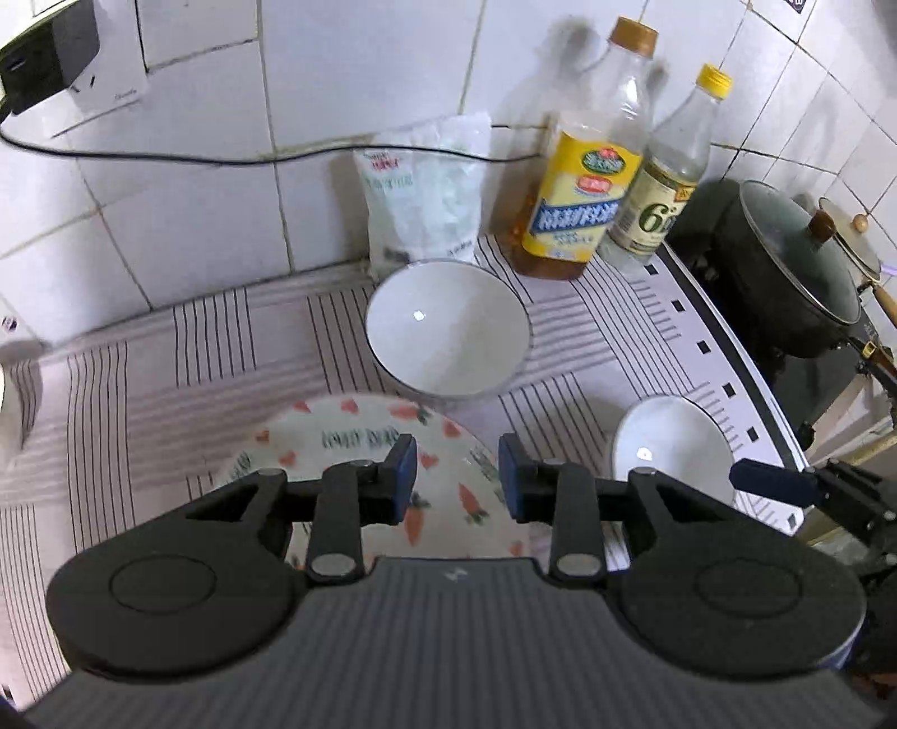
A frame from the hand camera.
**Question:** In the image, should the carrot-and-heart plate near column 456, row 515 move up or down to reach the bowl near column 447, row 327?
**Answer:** up

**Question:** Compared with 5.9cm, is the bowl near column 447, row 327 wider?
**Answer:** yes

